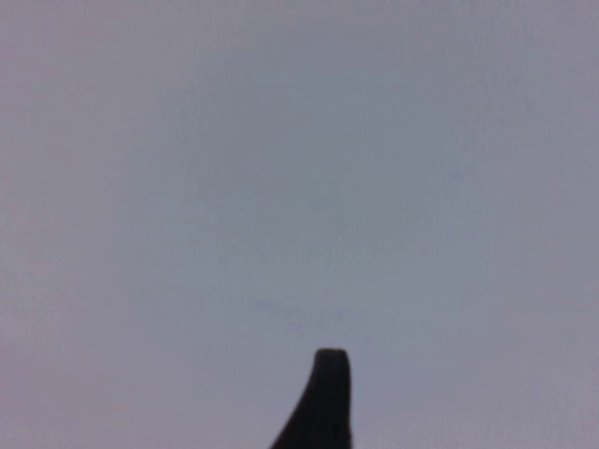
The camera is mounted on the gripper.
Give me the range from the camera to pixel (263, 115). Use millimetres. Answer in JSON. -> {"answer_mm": 289}
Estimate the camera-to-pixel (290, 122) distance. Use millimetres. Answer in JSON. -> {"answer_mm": 288}
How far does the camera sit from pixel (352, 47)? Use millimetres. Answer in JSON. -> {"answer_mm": 278}
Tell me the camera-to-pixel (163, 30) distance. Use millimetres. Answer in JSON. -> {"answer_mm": 288}
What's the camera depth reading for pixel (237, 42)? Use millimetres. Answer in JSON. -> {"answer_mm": 285}
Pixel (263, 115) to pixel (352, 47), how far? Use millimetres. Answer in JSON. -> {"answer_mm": 55}
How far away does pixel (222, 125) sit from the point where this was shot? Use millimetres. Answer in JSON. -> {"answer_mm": 293}
